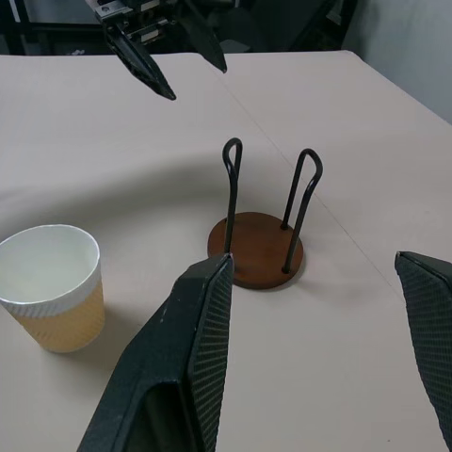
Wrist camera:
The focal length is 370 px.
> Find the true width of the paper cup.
9.6cm
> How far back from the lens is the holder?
39.3cm
